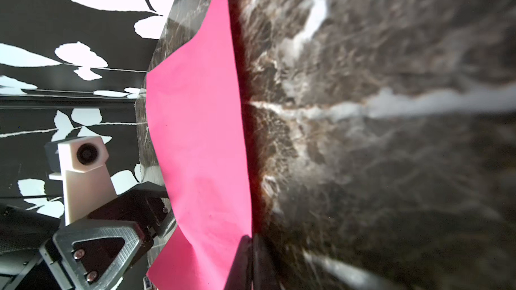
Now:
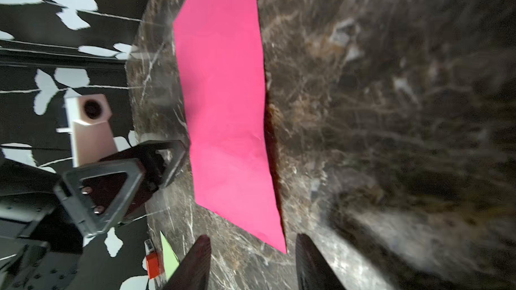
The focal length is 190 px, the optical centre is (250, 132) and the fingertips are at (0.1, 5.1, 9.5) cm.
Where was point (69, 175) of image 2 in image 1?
[59, 238]
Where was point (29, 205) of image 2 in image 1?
[15, 258]
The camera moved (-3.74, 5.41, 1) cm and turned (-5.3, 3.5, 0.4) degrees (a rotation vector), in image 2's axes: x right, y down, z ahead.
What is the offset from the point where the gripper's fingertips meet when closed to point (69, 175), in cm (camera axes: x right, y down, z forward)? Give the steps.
Same point in image 1: (59, 238)
Lens distortion: small, but non-square pixels can throw off triangulation
Depth ≈ 17.5 cm
Right of the camera ≈ -16.7 cm
Down from the camera ≈ 3.6 cm
From the fingertips = (right, down, depth) − fingertips = (-16.7, 3.6, 17.5) − (0.1, 5.1, 9.5) = (-16.8, -1.5, 8.0) cm
Between the fingers? no
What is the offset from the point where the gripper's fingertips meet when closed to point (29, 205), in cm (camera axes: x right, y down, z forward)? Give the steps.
Same point in image 1: (15, 258)
Lens distortion: small, but non-square pixels can throw off triangulation
Depth ≈ 20.7 cm
Right of the camera ≈ -24.1 cm
Down from the camera ≈ 7.3 cm
From the fingertips = (right, down, depth) − fingertips = (-24.1, 7.3, 20.7) − (0.1, 5.1, 9.5) = (-24.2, 2.2, 11.2) cm
Between the fingers? no
